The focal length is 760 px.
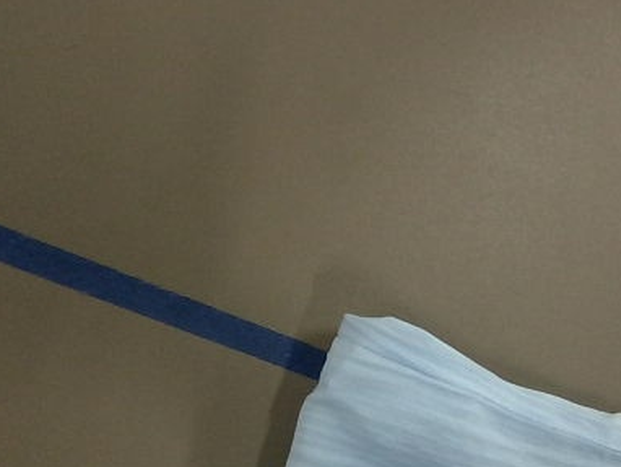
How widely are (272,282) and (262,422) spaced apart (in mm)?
44

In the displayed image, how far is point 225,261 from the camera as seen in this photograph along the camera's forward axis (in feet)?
0.783

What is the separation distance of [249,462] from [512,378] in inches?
3.74

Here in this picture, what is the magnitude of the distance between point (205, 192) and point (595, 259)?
0.145 meters

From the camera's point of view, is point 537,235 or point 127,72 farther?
point 537,235

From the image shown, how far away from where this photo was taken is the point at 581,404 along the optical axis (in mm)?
263

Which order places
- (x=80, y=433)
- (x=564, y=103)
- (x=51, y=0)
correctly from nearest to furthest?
(x=80, y=433) → (x=51, y=0) → (x=564, y=103)

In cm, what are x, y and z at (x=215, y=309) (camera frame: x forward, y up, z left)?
(23.5, -2.4, 2.9)

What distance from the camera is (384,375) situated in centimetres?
23.6

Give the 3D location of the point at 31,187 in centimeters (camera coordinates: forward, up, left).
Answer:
(22.8, 1.3, 8.2)

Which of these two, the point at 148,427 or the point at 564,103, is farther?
the point at 564,103

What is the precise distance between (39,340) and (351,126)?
120mm

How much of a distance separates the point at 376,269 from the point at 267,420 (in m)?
0.061

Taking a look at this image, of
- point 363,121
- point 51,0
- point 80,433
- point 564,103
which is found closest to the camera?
point 80,433

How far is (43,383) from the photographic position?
0.717ft

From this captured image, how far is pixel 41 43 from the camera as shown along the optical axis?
0.236 metres

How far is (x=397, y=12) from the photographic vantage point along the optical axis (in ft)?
0.890

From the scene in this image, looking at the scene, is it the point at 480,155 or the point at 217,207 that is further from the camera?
the point at 480,155

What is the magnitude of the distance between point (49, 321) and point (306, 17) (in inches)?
5.11

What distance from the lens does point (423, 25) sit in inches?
10.74

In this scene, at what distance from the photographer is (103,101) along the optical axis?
238 millimetres

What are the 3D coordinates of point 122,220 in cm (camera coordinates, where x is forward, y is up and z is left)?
(23.3, 0.4, 5.7)

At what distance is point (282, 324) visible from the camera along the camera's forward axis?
0.240 m
